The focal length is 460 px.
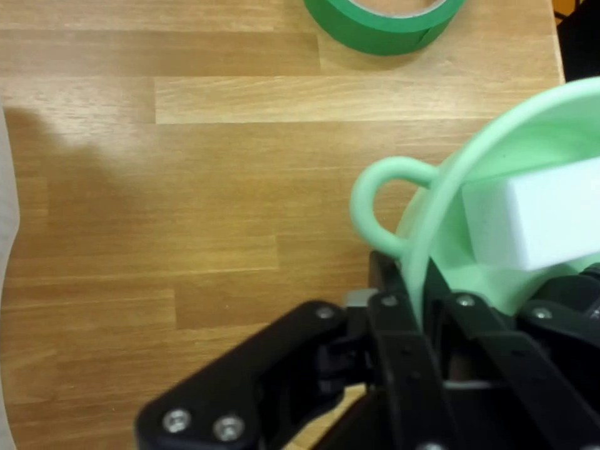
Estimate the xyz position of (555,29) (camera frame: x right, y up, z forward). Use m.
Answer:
(0.163, 0.125, 0.287)

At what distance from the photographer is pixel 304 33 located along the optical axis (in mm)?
265

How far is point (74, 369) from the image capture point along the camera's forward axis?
0.224 meters

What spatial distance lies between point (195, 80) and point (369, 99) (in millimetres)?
97

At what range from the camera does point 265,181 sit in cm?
24.9

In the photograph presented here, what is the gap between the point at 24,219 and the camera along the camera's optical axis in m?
0.232

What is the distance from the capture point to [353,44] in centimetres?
26.3

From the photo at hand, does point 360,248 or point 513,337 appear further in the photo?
point 360,248

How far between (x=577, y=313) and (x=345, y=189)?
0.150m

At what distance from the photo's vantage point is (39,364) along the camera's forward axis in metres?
0.222

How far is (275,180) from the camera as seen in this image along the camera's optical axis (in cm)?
24.9

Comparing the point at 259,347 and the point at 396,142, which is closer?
the point at 259,347

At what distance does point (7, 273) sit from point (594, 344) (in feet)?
0.794

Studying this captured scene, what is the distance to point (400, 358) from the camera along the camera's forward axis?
0.094m

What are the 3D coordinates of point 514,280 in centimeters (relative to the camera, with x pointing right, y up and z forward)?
(9.2, -2.4, 19.3)

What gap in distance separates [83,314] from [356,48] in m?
0.205

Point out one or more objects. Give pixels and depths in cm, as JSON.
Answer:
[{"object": "white bottle", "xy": [564, 210], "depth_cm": 16.0}]

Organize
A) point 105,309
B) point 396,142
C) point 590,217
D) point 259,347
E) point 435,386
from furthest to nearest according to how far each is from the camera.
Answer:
1. point 396,142
2. point 105,309
3. point 590,217
4. point 259,347
5. point 435,386
